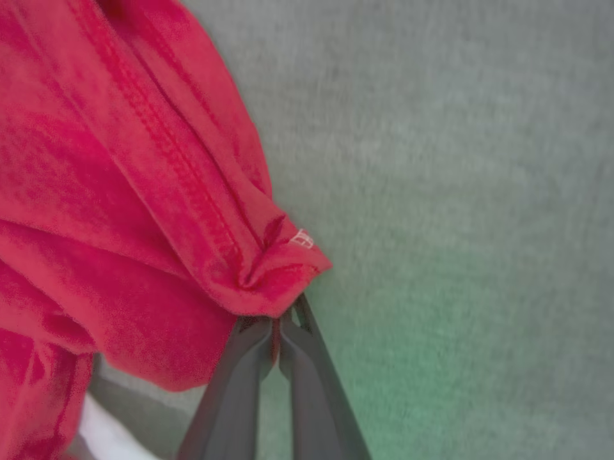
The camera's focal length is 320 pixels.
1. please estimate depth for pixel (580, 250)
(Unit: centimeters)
9.8 centimeters.
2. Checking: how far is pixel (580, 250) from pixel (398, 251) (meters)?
0.052 meters.
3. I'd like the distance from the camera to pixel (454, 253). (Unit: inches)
3.8 inches.
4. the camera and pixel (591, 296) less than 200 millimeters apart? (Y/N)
Y.
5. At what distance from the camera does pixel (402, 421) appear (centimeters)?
10.0 centimeters.
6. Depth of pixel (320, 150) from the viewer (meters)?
0.096 meters.
